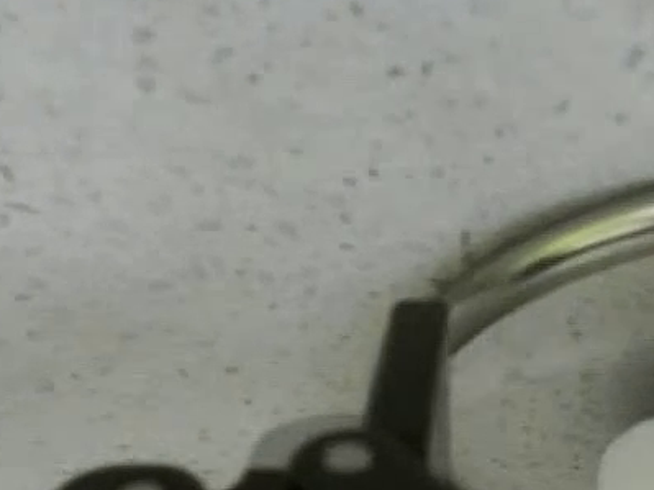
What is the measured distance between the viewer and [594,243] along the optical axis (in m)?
0.17

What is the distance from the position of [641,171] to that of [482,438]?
77 millimetres

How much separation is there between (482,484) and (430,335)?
0.331 feet

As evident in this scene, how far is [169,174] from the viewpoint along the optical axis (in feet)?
0.57

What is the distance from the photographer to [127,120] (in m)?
0.17

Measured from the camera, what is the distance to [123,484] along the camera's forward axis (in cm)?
11.4

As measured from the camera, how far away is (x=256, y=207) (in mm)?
179

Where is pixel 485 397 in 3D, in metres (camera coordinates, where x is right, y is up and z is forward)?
(0.029, -0.027, 0.215)

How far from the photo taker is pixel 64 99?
164 millimetres

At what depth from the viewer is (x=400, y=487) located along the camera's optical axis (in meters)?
0.11

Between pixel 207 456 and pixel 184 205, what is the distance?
75 millimetres

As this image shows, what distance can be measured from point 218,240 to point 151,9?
4.5 centimetres

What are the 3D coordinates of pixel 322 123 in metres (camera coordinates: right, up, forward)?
(0.000, 0.016, 0.164)

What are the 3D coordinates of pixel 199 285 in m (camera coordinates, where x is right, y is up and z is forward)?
(-0.020, -0.006, 0.195)

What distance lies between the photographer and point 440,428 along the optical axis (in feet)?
0.46

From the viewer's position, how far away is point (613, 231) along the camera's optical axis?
0.17m

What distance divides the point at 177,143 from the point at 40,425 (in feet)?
0.28
